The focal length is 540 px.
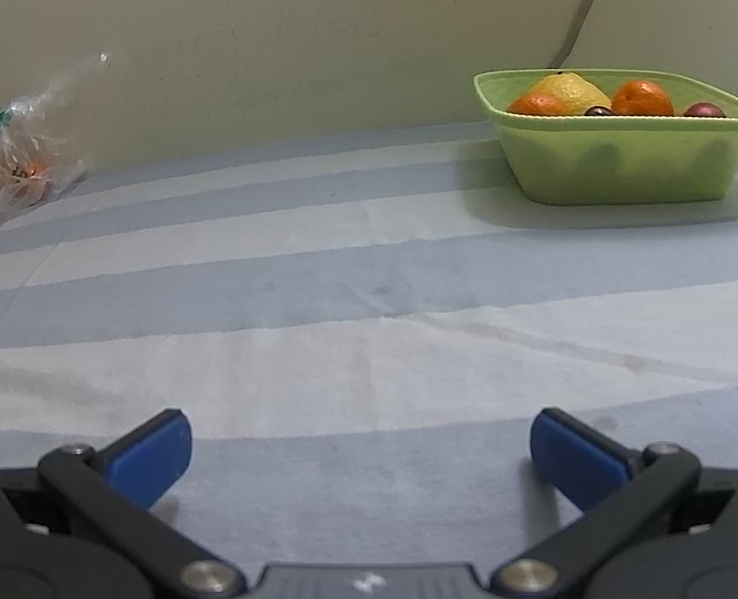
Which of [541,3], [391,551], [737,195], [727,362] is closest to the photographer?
[391,551]

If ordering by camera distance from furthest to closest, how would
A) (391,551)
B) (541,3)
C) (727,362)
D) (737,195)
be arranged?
1. (541,3)
2. (737,195)
3. (727,362)
4. (391,551)

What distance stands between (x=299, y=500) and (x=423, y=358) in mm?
71

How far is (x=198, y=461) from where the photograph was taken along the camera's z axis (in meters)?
0.165

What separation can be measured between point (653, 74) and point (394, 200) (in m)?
0.245

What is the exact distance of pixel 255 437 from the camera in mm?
172

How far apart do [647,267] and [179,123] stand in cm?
42.1

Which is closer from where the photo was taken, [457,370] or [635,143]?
[457,370]

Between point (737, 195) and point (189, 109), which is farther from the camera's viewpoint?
point (189, 109)

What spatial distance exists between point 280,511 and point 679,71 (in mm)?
536

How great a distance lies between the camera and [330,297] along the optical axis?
23.5cm

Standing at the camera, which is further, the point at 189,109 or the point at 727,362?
the point at 189,109

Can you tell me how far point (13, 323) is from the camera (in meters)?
0.253

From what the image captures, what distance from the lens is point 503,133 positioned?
27.2 centimetres

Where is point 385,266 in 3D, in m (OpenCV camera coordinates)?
(0.008, -0.015, 0.251)

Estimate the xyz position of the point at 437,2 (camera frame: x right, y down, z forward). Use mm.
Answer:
(59, -258, 419)

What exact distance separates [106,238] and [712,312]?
34.9cm

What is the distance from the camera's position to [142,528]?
6.9cm

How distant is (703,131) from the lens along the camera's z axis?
0.762 ft

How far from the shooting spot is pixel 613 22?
0.423m

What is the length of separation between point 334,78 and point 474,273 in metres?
0.298

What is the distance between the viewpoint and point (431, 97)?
468 mm

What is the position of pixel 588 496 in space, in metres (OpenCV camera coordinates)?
(0.048, 0.043, 0.107)
